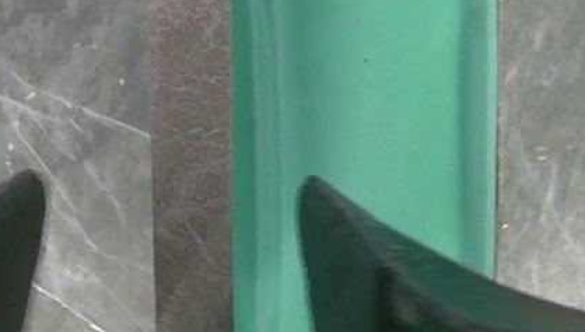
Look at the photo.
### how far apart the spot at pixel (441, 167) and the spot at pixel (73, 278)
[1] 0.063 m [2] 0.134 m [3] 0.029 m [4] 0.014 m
2

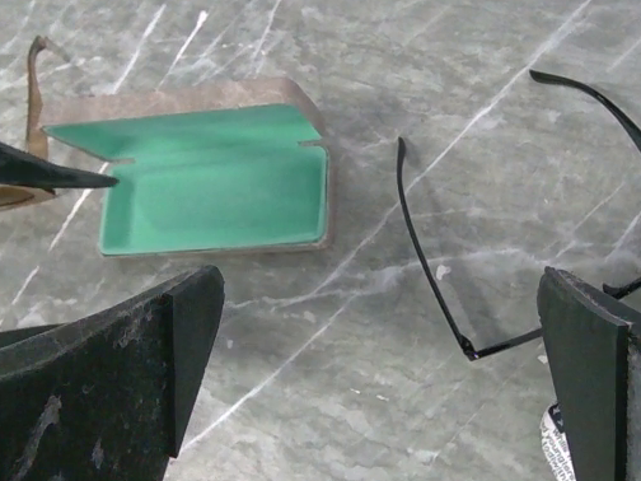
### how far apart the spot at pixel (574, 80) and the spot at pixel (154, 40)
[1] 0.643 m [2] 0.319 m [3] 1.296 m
2

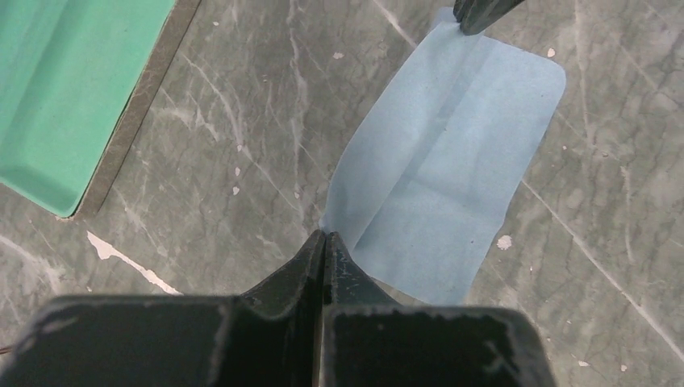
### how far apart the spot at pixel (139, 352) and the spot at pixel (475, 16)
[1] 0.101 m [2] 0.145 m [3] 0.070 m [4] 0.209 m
2

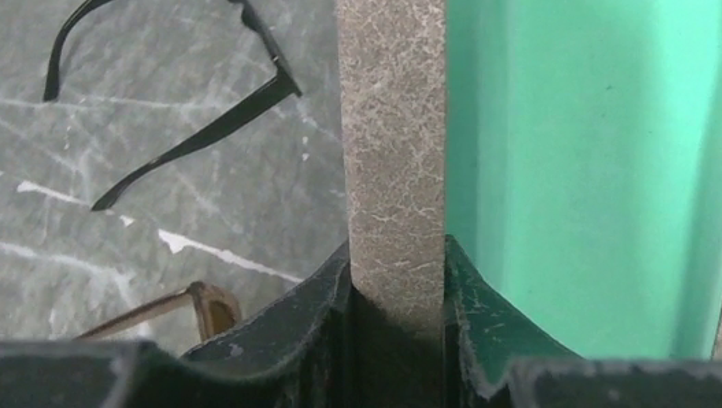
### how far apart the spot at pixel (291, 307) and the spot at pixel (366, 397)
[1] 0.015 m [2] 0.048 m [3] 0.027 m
3

